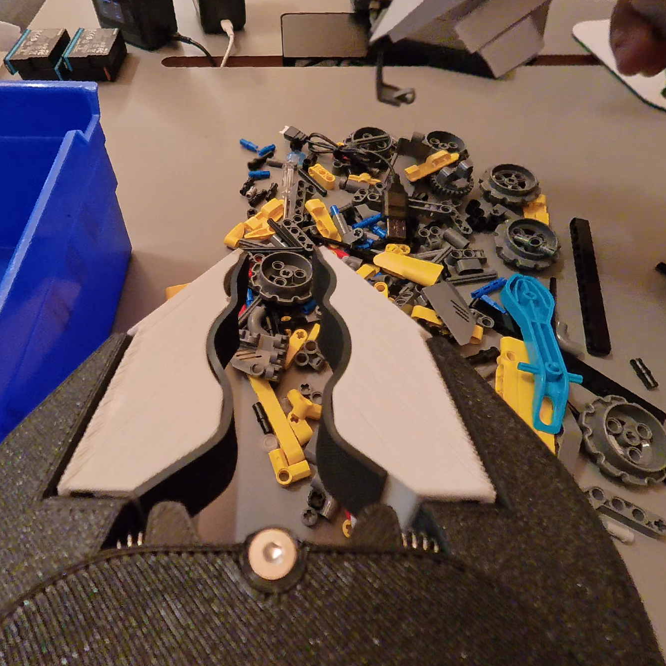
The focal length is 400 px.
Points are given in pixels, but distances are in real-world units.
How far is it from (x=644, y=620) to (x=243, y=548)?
51 mm

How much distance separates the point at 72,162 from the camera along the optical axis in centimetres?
14.4

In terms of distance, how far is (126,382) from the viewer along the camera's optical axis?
0.258 ft

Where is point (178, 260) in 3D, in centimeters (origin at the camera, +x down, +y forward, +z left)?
(-4.7, 24.4, 10.0)

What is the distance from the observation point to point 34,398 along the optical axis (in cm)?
13.5

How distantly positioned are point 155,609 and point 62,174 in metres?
0.152

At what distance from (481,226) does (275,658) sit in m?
0.276

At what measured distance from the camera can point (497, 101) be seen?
0.365 meters

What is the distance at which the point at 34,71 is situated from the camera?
1.008 feet

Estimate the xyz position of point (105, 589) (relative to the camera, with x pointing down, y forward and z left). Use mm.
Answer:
(31, 48, 28)

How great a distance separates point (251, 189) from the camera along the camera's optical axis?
10.79 inches

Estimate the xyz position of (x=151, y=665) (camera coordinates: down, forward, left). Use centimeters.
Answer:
(3.5, 4.4, 2.0)

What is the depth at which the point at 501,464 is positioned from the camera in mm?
74

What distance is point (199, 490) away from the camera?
70mm

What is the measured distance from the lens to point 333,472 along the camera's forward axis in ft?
0.249
